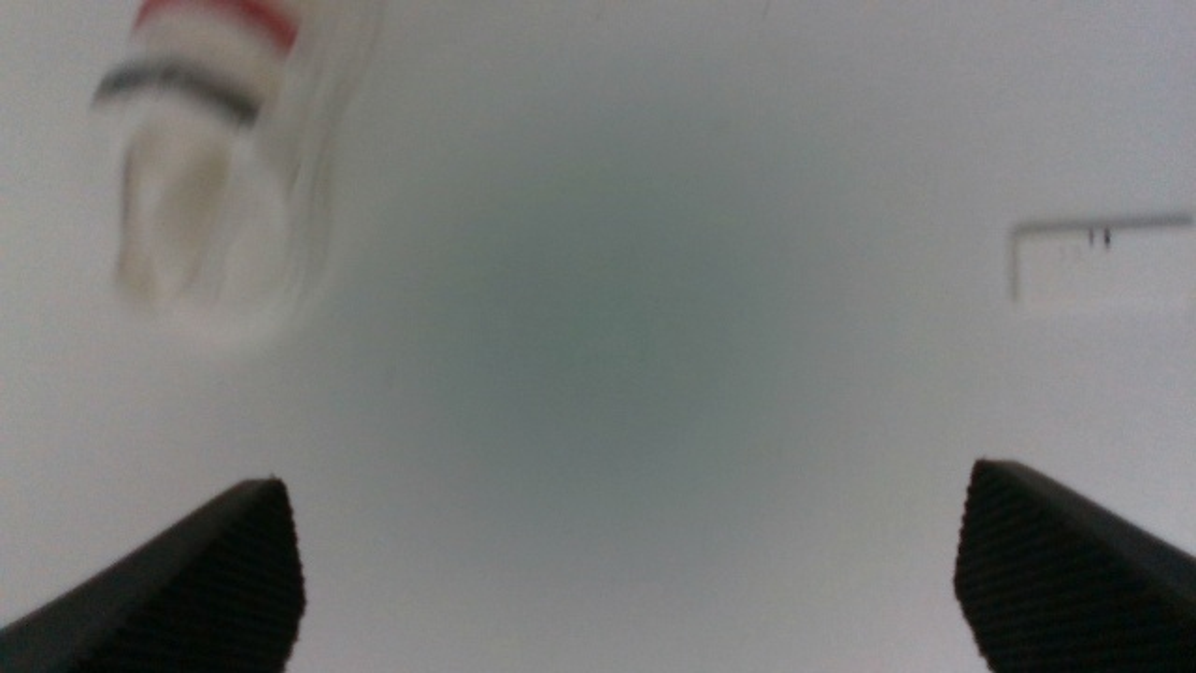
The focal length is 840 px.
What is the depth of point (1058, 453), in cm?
26.0
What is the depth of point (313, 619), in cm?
27.2
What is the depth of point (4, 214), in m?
0.256
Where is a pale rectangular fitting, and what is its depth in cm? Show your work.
Location: (1103, 260)
Edge pixels: (1102, 218), (1104, 304)
Span in the image = sqrt((1104 - 1102)^2 + (304 - 218)^2) = 86 px
Physical span ≈ 2.6 cm
Distance = focal length * physical span / span in the image = 840 * 2.6 / 86 = 25.4 cm
